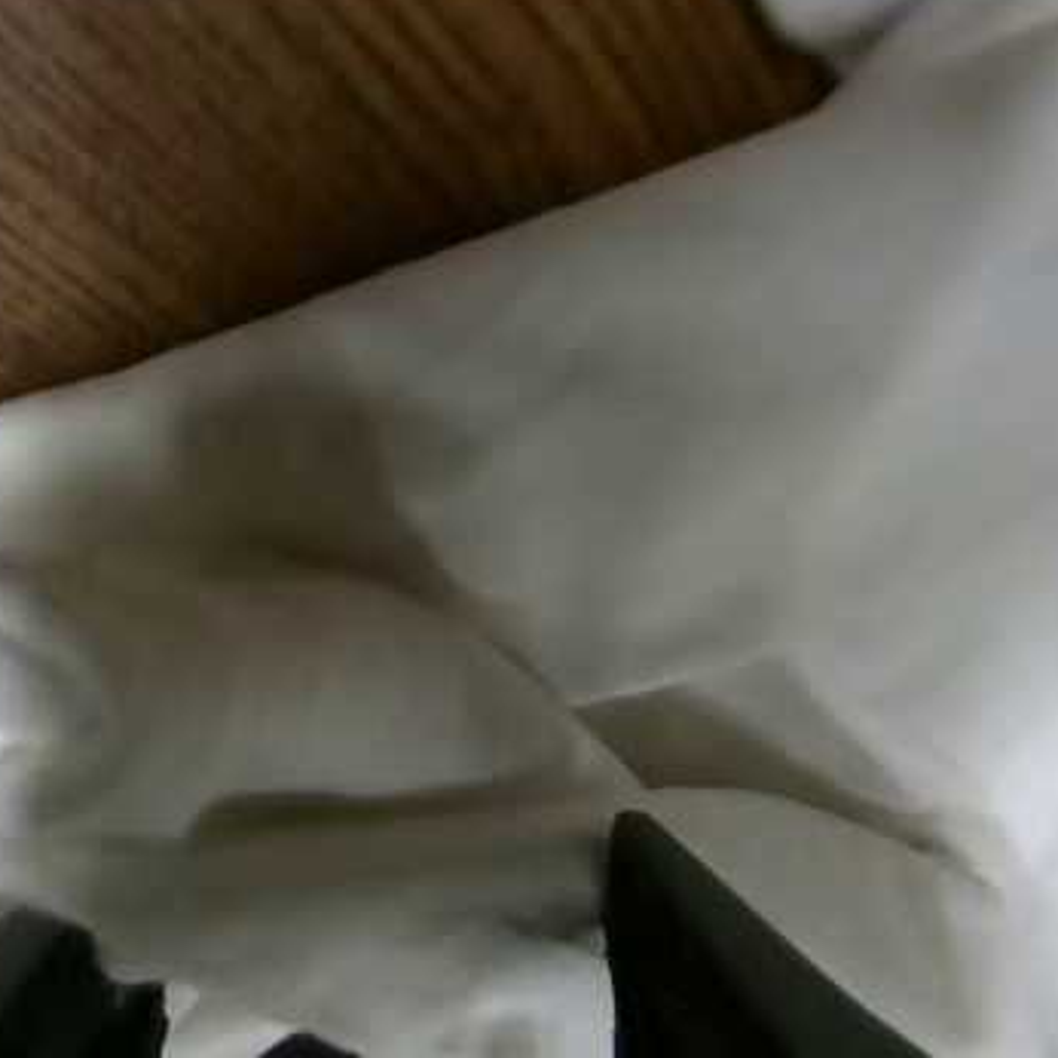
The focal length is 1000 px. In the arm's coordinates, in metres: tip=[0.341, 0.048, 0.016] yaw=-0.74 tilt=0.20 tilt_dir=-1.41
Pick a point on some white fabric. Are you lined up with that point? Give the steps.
White fabric: at (833, 463)
Spot straight below the gripper: (385, 860)
Error right in the image ≈ 0.053 m
Error up in the image ≈ 0.024 m
Image right, in the arm's axes = (cos(yaw), sin(yaw)) = (cos(-0.74), sin(-0.74)) = (0.738, -0.674)
Image up, in the arm's axes = (-sin(yaw), cos(yaw)) = (0.674, 0.738)
Move = error right × image right + error up × image up = 0.053 × (0.738, -0.674) + 0.024 × (0.674, 0.738) = (0.055, -0.018) m
New position = tip + move = (0.341, 0.048) + (0.055, -0.018) = (0.396, 0.030) m
Distance to move = √(0.055² + (-0.018)²) = 0.058 m
Lined up (within 0.02 m)? 0.058 ≥ 0.02, so no
